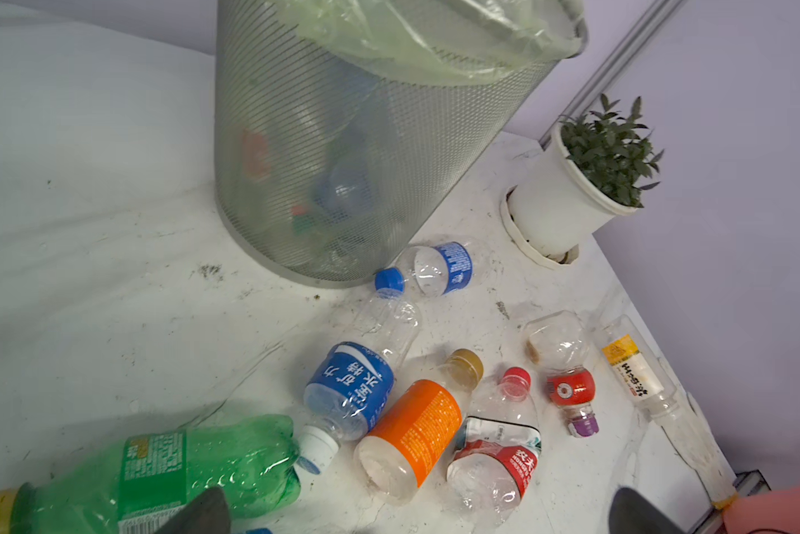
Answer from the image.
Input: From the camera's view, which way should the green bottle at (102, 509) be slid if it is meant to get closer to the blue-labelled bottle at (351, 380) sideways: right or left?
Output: right
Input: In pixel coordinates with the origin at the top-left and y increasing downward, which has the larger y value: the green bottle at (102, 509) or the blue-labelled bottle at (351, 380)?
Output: the green bottle
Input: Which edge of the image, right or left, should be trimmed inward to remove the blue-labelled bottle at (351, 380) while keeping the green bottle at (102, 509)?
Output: right
